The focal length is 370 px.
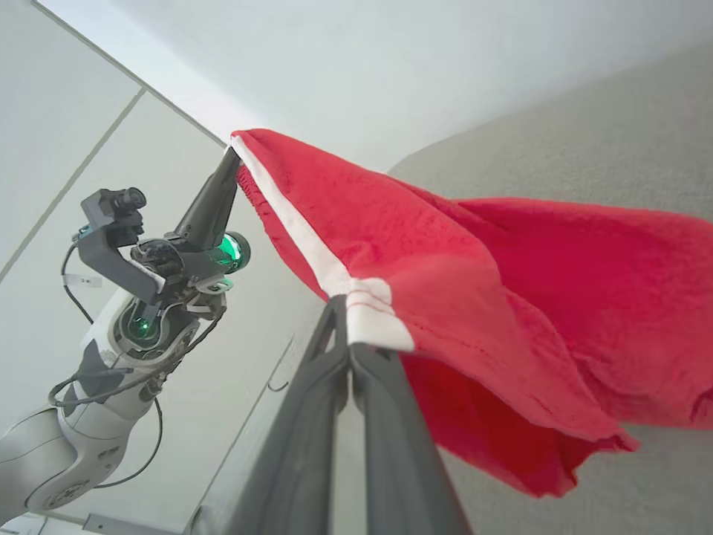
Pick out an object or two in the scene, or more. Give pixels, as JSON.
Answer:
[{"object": "cloth", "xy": [555, 296]}]

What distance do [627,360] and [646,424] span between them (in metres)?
0.039

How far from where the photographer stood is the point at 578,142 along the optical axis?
0.419 m

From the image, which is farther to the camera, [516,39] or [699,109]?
[516,39]

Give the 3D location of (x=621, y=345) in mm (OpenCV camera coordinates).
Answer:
(168, 50, 223)

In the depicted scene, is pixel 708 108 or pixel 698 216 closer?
pixel 698 216

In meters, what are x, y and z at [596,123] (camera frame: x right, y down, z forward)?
(0.265, -0.159, 0.407)

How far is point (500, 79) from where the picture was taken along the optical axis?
61.2 centimetres

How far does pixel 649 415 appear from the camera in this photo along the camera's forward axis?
0.674ft

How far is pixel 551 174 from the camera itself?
42.3cm

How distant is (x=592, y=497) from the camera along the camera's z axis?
213 mm

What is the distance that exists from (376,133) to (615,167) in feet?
1.800

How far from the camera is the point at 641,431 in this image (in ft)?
0.679

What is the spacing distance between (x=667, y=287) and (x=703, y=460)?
10.2 cm

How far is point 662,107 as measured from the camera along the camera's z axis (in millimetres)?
366

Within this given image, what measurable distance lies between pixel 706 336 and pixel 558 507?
0.142 m

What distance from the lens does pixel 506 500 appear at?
0.825 feet

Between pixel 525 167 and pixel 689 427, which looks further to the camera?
pixel 525 167
